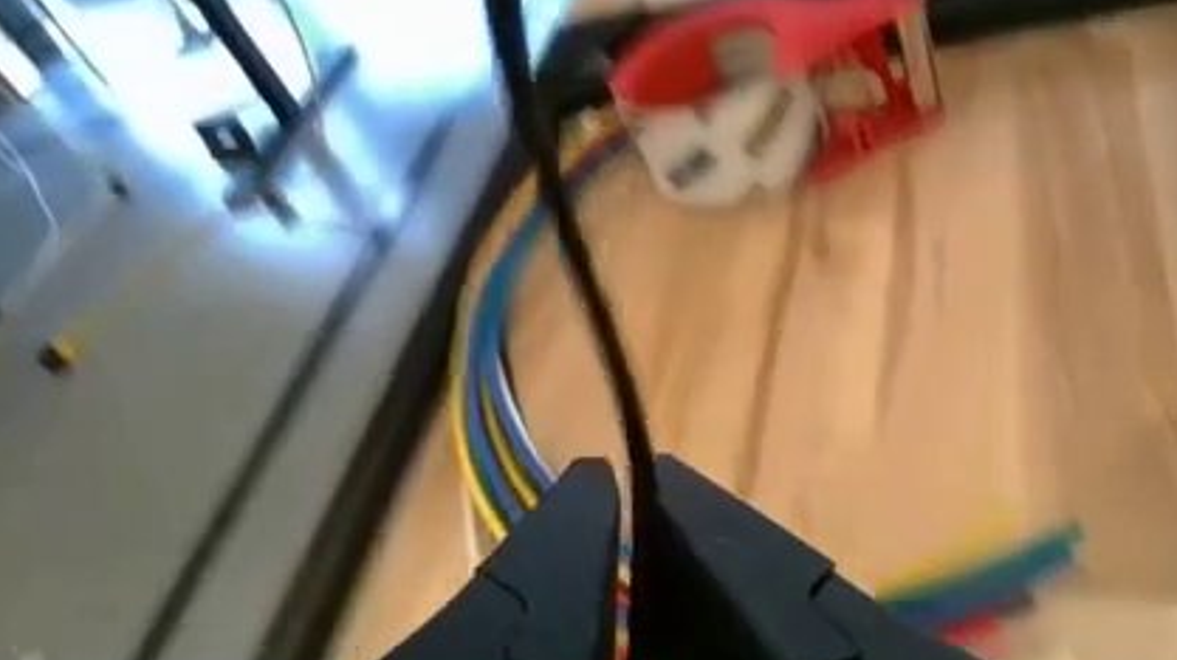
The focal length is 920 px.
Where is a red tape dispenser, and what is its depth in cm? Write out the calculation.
Pixel: (774, 86)
Endpoints: (626, 126), (931, 52)
Span in the image = √((931 − 626)² + (126 − 52)²) = 314 px
Physical span ≈ 12.9 cm
Distance from the camera = focal length × physical span ÷ span in the image = 920 × 12.9 ÷ 314 = 37.8 cm
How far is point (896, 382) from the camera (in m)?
0.317
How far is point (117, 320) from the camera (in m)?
2.513
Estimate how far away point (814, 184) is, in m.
0.403
